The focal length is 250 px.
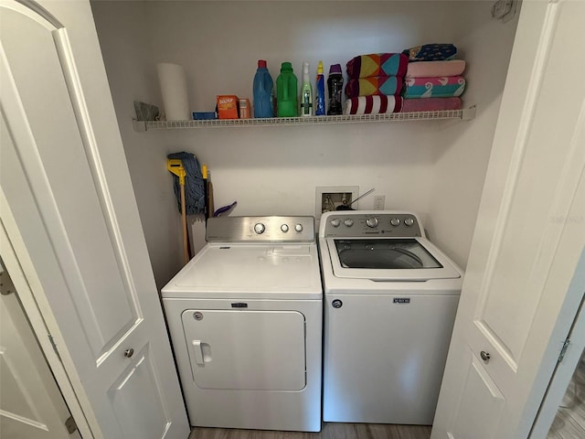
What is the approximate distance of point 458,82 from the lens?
1479mm

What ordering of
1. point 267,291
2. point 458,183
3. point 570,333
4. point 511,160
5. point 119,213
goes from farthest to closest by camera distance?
point 458,183 → point 267,291 → point 119,213 → point 511,160 → point 570,333

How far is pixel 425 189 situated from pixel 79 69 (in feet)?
7.03

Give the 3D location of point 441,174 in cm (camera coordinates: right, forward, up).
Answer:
(110, 182, 33)

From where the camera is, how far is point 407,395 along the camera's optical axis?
1.51m

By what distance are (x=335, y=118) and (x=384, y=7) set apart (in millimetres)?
846

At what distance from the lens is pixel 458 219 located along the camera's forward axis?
1.61 metres

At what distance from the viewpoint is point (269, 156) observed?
198 cm

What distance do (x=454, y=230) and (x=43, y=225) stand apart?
2030 mm

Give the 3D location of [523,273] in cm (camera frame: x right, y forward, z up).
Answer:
(71, 76, -17)

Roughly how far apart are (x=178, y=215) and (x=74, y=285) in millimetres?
1332

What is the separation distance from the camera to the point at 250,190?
6.78ft

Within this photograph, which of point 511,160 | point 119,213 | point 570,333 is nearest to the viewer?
point 570,333

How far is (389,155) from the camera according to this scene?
1.92 m

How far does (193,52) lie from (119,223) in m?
1.46

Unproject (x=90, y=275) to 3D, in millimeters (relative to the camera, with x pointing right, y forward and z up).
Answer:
(-697, 849, -194)

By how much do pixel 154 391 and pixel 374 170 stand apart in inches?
77.5

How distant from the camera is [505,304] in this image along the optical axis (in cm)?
84

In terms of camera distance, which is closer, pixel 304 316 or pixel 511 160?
pixel 511 160

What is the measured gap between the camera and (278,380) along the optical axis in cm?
145

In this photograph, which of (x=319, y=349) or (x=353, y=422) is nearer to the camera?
(x=319, y=349)

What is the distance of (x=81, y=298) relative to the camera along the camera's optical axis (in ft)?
2.69
